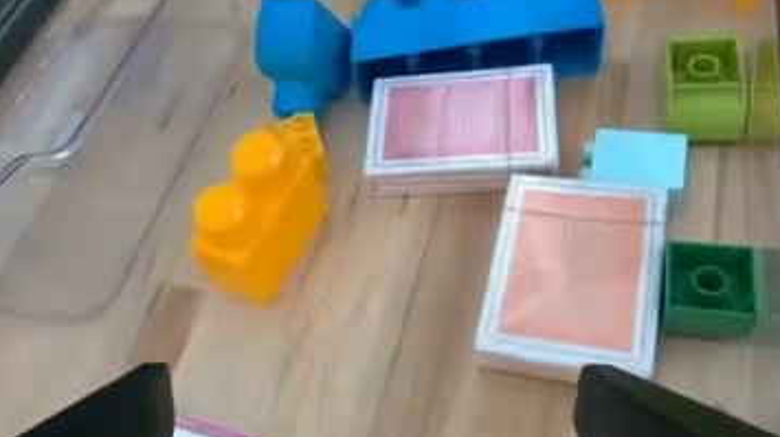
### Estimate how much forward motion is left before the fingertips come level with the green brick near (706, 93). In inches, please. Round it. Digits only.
9

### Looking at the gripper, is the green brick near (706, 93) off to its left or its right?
right

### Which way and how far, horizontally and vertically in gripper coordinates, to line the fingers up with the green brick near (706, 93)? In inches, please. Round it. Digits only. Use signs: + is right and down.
[7, -1]

